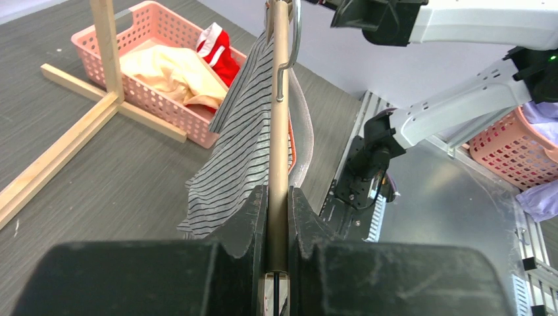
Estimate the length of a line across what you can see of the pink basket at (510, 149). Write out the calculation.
Physical size ~ 20.8 cm
Edges: (490, 126), (544, 182)
Size in pixels = sqrt((544 - 490)**2 + (182 - 126)**2) = 78 px
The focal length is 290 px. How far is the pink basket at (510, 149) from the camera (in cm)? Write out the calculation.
Distance = focal length * physical size / size in pixels = 290 * 20.8 / 78 = 77.3 cm
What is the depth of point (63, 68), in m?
0.528
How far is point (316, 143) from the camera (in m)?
0.654
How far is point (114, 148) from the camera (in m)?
0.479
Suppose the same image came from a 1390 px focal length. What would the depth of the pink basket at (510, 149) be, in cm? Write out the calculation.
Distance = focal length * physical size / size in pixels = 1390 * 20.8 / 78 = 370.7 cm
